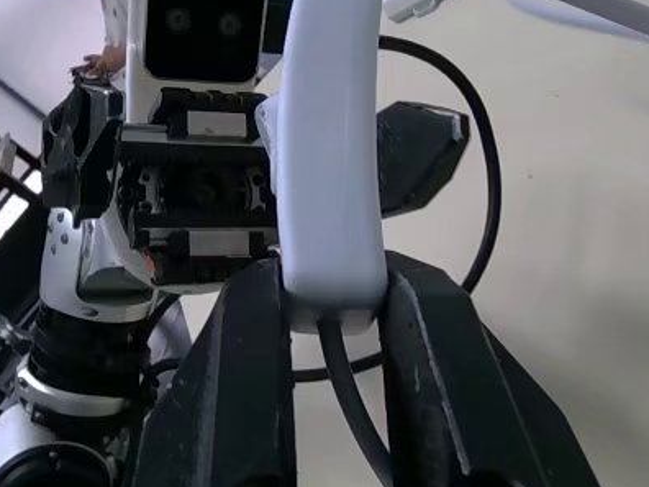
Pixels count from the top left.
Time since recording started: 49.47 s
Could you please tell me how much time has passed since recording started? It has been 49.47 s since recording started.
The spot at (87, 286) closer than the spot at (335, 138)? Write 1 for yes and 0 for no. 0
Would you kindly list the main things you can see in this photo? A white object with a black cable, dark gripper fingers, another robot arm with its own gripper, a pale surface and part of a person are in view.
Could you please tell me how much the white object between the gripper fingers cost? I can't tell what the white object cost from this photo.
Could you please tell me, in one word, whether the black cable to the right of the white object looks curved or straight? Curved
